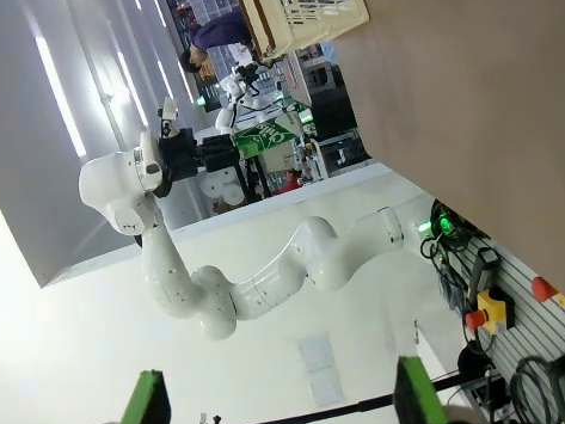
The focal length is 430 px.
Question: Report the depth value at pixel (244, 179).
a. 5.61m
b. 9.68m
c. 16.70m
d. 3.25m
Answer: a.

Question: Along the viewing direction, how far away is pixel (456, 86)?
a. 0.53m
b. 0.26m
Answer: a.

Question: Give me the depth of pixel (369, 306).
a. 11.04m
b. 5.02m
c. 1.04m
d. 2.28m
Answer: d.

Question: Please report the distance between the lens and pixel (362, 351).
a. 2.37m
b. 1.20m
Answer: a.

Question: What's the distance from my viewpoint to pixel (274, 265)?
a. 0.43m
b. 0.27m
c. 1.09m
d. 0.68m
Answer: c.

Question: Who is nearer to the camera, pixel (430, 278) or pixel (558, 297)?
a. pixel (430, 278)
b. pixel (558, 297)
Answer: b.

Question: What's the distance between pixel (456, 86) and pixel (244, 179)?
a. 5.14m
b. 3.36m
Answer: a.

